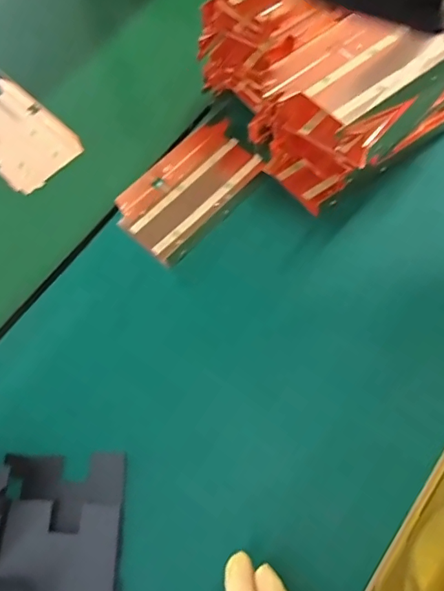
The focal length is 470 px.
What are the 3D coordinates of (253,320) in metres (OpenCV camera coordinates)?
(0.029, 0.023, 0.451)

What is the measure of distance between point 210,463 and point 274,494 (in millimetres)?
57

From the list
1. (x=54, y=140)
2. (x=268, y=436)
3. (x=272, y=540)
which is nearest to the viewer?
(x=272, y=540)

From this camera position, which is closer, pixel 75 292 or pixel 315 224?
pixel 315 224

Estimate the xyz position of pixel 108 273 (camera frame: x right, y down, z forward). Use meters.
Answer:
(-0.134, -0.027, 0.547)

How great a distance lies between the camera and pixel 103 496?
14.09 inches

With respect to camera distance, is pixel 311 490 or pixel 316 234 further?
pixel 316 234

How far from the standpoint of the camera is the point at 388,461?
412mm

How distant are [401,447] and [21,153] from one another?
46.9 cm

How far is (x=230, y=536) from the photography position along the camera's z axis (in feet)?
1.23

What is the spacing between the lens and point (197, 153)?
474 millimetres

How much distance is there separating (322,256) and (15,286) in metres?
0.44

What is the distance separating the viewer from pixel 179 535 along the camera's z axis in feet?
1.19

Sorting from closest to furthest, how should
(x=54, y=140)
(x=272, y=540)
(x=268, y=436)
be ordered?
(x=272, y=540) < (x=268, y=436) < (x=54, y=140)

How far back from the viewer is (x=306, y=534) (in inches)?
15.13

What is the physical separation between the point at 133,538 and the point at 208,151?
354mm

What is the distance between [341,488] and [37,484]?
0.24 m

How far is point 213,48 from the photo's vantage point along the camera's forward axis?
42.1cm

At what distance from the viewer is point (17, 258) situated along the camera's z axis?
0.66 m

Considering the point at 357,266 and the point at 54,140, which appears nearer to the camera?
the point at 357,266

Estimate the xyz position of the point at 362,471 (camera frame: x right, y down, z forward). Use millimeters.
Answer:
(116, 146, 411)

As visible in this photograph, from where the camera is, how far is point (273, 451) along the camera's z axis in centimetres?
41.6

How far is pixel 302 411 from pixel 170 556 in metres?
0.16
